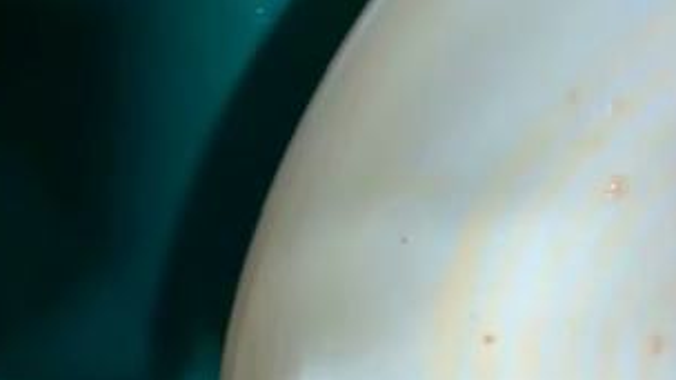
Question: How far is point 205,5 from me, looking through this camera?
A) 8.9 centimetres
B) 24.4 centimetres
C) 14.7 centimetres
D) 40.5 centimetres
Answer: A)

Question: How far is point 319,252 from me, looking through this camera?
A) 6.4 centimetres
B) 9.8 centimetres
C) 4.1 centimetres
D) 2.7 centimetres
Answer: B)

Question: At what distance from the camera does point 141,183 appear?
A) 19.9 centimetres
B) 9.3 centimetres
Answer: B)

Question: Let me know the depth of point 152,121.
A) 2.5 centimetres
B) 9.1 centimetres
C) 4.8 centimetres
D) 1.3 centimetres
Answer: B)

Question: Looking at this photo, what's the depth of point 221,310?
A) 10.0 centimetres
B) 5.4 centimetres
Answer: A)

